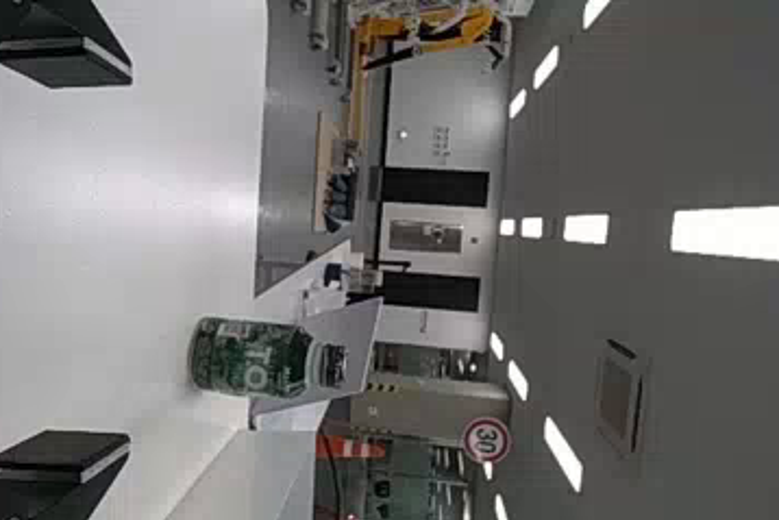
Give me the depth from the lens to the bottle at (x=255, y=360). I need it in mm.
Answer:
388 mm.
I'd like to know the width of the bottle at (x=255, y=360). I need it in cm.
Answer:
5.9 cm.
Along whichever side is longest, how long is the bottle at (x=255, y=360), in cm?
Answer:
12.9 cm.
